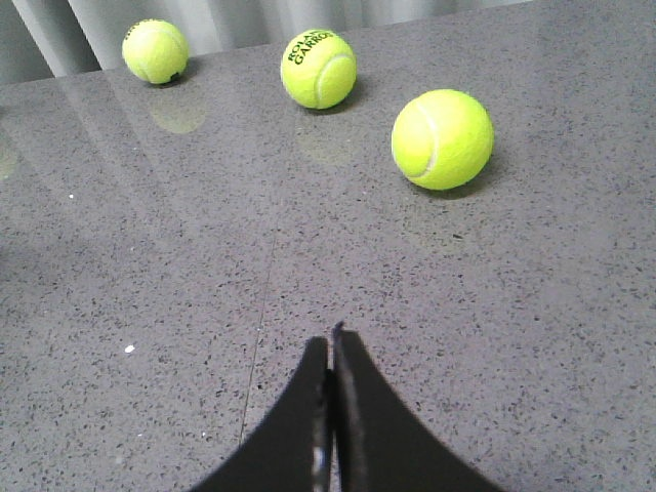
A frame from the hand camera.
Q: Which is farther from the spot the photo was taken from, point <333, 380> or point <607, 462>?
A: Point <607, 462> is the more distant one.
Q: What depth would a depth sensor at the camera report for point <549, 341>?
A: 26.1 cm from the camera.
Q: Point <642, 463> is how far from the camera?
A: The camera is 21.3 cm from point <642, 463>.
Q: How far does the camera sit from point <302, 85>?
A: About 43.6 cm.
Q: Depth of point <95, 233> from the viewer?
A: Depth: 39.2 cm.
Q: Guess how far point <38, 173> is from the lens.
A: Somewhere near 47.5 cm.
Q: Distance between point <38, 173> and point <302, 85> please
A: Estimated: 26.1 cm.
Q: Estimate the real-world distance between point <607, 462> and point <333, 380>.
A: Estimated: 18.5 cm.
